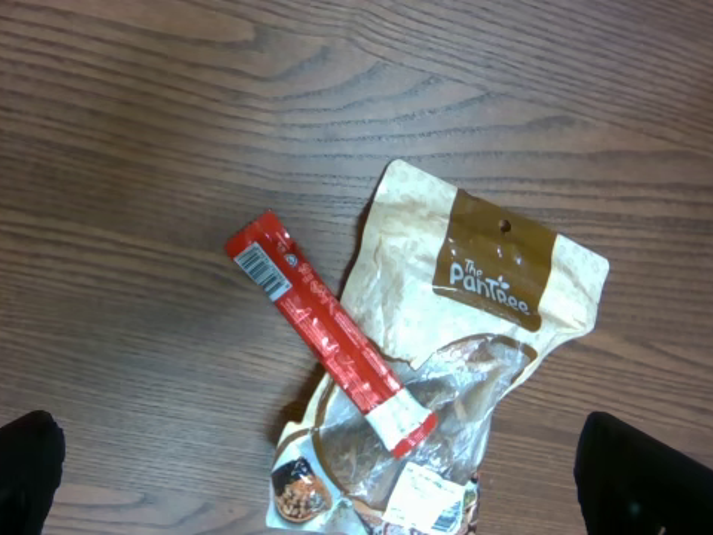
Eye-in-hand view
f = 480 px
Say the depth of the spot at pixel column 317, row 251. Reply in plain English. Depth: 11.0 inches.
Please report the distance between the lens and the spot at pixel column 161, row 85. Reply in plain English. Estimated at 9.5 inches.
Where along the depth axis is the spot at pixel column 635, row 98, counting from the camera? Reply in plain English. The camera is 11.6 inches from the spot at pixel column 635, row 98.
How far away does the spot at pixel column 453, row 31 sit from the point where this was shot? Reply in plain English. Roughly 10.5 inches from the viewpoint.
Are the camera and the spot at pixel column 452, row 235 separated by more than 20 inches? Nope
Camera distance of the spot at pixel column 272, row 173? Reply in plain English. About 10.4 inches.
